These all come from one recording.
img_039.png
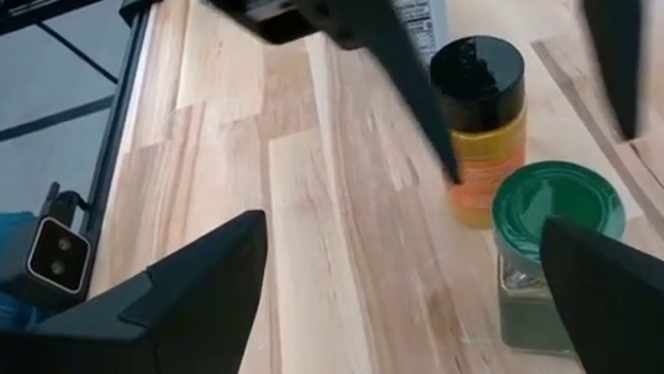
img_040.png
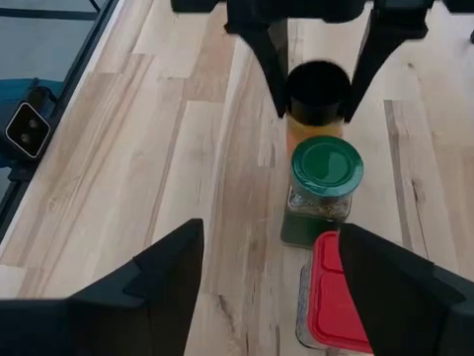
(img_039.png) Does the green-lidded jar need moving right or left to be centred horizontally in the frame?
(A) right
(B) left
B
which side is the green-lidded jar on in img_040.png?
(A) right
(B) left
A
